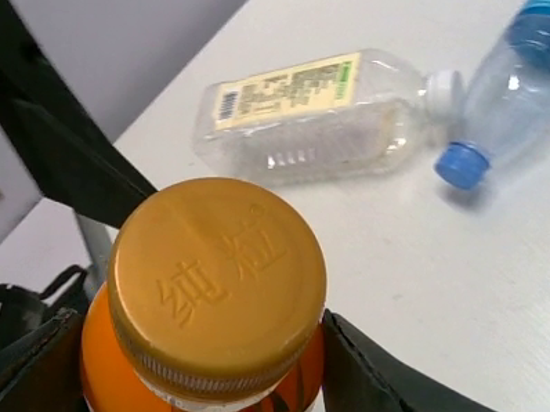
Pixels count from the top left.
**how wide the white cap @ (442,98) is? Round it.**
3 centimeters

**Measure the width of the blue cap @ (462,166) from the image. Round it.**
3 centimeters

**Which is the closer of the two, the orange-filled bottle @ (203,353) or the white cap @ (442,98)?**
the orange-filled bottle

